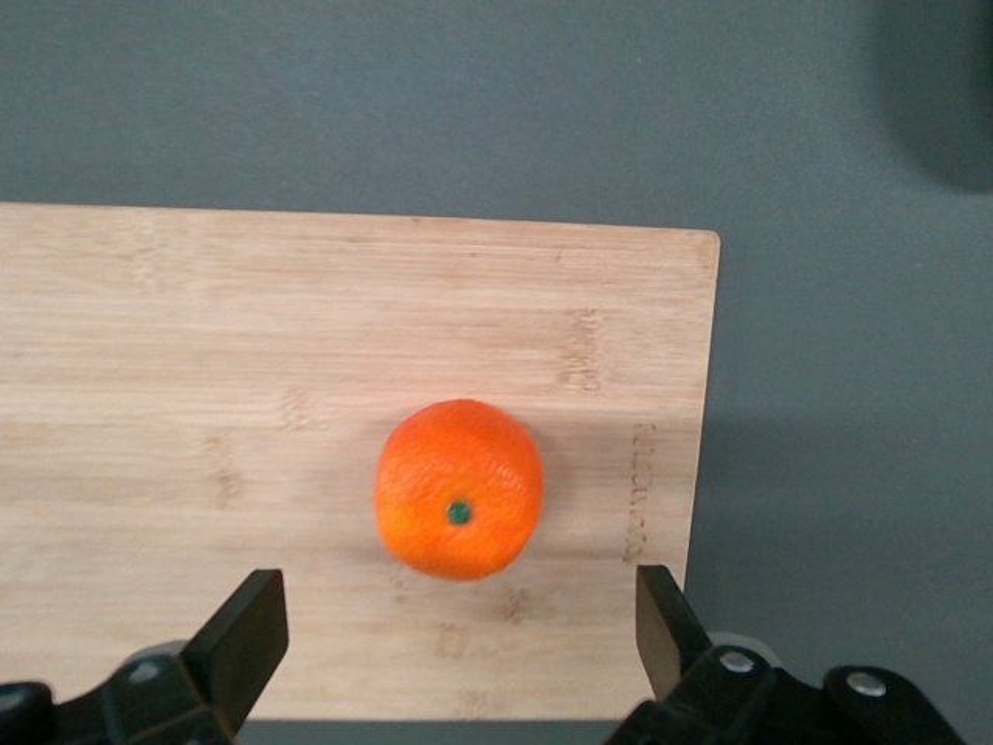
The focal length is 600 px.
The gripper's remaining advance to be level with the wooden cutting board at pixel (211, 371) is 9.8cm.
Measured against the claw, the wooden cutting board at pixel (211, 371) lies left.
